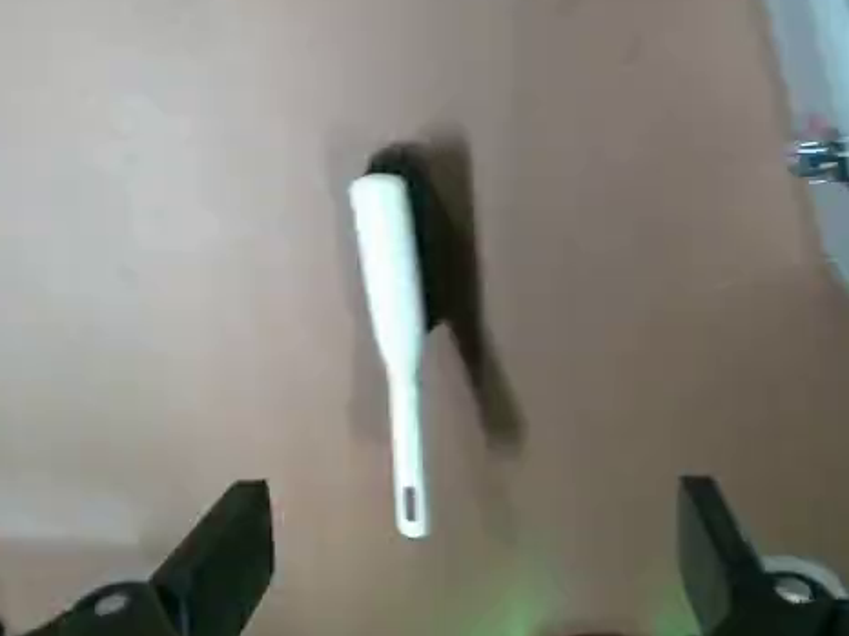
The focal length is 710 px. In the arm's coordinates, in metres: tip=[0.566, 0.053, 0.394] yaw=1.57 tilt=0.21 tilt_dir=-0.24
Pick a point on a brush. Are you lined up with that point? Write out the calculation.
Brush: at (392, 327)
Spot straight below the gripper: (536, 146)
Gap right in the picture ≈ -0.105 m
Gap up in the picture ≈ -0.125 m
Picture right, in the arm's axes = (cos(yaw), sin(yaw)) = (cos(1.57), sin(1.57)) = (0.001, 1.000)
Picture up, in the arm's axes = (-sin(yaw), cos(yaw)) = (-1.000, 0.001)
Move = gap right * picture right + gap up * picture up = -0.105 * (0.001, 1.000) + (-0.125) * (-1.000, 0.001) = (0.125, -0.105) m
Target = tip + move = (0.566, 0.053) + (0.125, -0.105) = (0.691, -0.052) m
Distance to move = sqrt(0.125^2 + (-0.105)^2) = 0.163 m
Lined up (within 0.02 m)? 0.163 >= 0.02, so no
